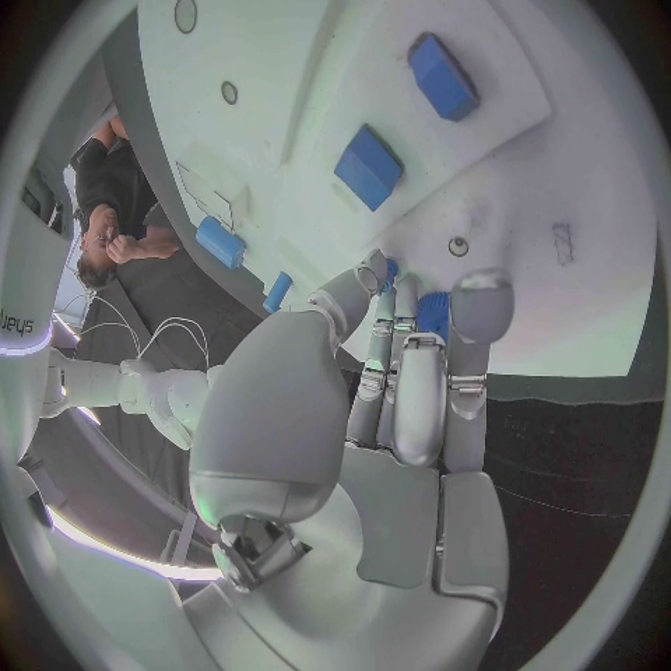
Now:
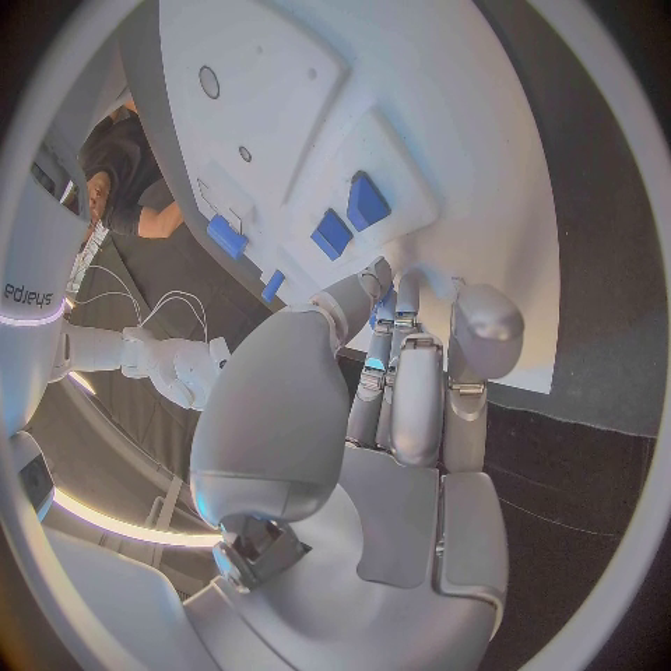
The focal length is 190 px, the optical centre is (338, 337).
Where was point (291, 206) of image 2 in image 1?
[297, 159]
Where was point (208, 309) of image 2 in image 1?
[215, 337]
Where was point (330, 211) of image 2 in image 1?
[365, 129]
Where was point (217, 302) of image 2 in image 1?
[223, 330]
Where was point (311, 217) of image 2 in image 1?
[329, 161]
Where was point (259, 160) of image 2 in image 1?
[248, 95]
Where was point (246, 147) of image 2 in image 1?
[231, 80]
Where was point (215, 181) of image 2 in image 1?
[197, 160]
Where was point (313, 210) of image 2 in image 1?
[334, 147]
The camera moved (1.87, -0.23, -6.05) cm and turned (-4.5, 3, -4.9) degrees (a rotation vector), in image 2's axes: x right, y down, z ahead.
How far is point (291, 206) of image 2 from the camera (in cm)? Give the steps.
In image 1: (297, 159)
Lens distortion: too large to triangulate
Depth ~ 14.3 cm
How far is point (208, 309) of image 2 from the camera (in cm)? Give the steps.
In image 1: (215, 337)
Lens distortion: too large to triangulate
Depth ~ 105.7 cm
